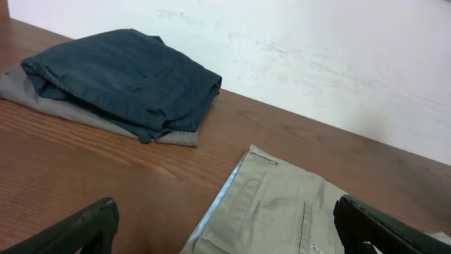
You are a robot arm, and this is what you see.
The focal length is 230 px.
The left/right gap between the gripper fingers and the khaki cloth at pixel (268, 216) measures 55 mm right.
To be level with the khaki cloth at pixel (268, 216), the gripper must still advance 145 mm.
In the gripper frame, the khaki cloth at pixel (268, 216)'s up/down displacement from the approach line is 161 mm down.
